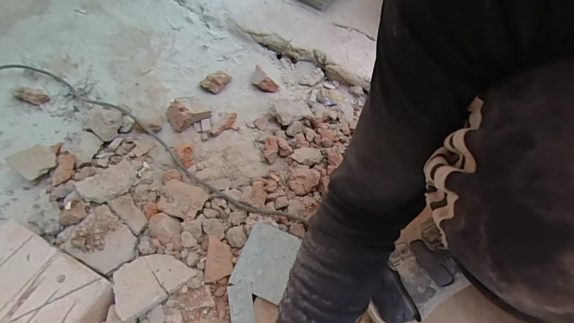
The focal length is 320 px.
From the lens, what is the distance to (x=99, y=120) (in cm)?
61.9

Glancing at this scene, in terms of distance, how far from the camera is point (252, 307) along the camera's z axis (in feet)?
1.504

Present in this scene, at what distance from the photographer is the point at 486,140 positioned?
143 millimetres

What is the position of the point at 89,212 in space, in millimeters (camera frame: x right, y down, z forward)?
(-343, 88, 558)

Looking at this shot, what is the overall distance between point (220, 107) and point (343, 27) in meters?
0.379

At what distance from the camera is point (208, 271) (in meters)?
0.485

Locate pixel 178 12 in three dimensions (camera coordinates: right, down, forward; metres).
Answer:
(-0.285, -0.391, 0.841)

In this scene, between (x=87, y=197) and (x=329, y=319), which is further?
(x=87, y=197)

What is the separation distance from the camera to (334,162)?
619mm

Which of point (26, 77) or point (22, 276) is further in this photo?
point (26, 77)

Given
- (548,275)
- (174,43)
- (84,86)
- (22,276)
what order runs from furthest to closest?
(174,43), (84,86), (22,276), (548,275)

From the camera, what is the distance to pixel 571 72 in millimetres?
132

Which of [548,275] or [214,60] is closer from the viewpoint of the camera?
[548,275]

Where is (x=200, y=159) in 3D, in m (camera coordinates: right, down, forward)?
(-0.173, -0.004, 0.637)

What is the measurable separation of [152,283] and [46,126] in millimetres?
438

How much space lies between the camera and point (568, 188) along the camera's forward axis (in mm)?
105

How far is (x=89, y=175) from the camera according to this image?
58.5cm

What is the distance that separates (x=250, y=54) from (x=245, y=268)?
0.533 metres

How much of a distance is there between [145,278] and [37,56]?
63.5 cm

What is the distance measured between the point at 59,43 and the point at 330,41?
2.146 feet

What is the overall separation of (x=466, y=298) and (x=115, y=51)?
86.2 centimetres

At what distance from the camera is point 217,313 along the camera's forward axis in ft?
1.515

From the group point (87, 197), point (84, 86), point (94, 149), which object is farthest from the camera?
point (84, 86)
